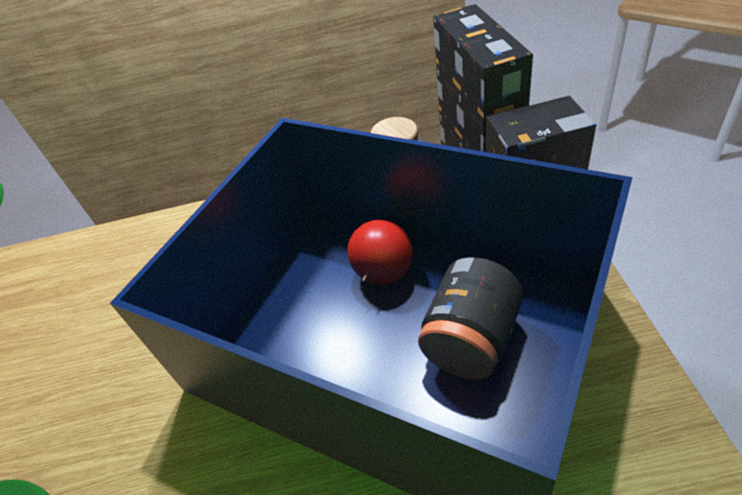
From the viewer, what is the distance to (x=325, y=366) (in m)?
0.605

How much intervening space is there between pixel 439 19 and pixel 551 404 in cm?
47.8

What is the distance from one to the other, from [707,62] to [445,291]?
2.244m

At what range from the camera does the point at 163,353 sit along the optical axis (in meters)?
0.532

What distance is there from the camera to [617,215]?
47.2 centimetres

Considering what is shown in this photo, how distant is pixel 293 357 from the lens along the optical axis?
619 mm

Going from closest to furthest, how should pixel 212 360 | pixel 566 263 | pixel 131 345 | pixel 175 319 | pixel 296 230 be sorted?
1. pixel 212 360
2. pixel 175 319
3. pixel 566 263
4. pixel 131 345
5. pixel 296 230

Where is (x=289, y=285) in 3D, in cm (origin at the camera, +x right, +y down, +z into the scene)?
(-10.6, 5.0, 69.4)

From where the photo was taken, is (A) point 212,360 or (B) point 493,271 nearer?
(A) point 212,360

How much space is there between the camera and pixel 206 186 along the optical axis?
123.3cm

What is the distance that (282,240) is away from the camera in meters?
0.713

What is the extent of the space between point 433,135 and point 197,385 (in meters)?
0.856

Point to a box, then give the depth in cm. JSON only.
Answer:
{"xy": [477, 74], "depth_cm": 60.9}

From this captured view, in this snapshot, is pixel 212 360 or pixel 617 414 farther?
pixel 617 414

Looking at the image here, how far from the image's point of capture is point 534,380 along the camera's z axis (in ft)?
1.826

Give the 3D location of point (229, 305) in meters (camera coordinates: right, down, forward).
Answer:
(-0.170, 0.069, 0.643)

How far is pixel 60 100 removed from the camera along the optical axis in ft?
3.379

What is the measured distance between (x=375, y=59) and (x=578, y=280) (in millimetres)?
666
